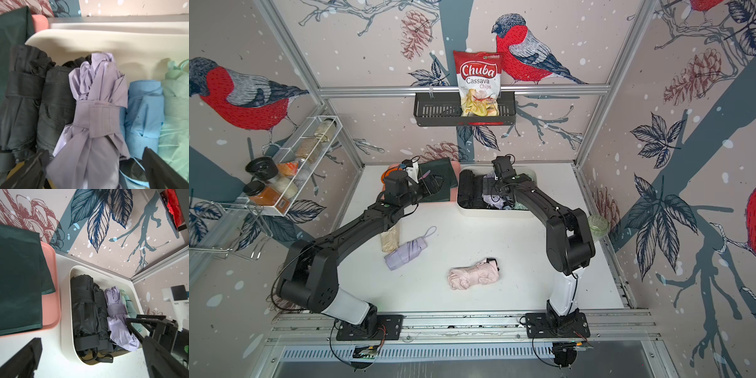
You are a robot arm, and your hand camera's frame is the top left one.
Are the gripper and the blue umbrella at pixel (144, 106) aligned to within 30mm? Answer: No
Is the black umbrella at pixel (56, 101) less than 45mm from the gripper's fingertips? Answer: No
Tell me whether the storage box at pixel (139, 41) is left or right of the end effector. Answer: Right
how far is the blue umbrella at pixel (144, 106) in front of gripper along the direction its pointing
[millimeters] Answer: 65mm
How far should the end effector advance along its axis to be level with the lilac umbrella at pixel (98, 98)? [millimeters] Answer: 49mm
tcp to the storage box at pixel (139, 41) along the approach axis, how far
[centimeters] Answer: 14.8cm
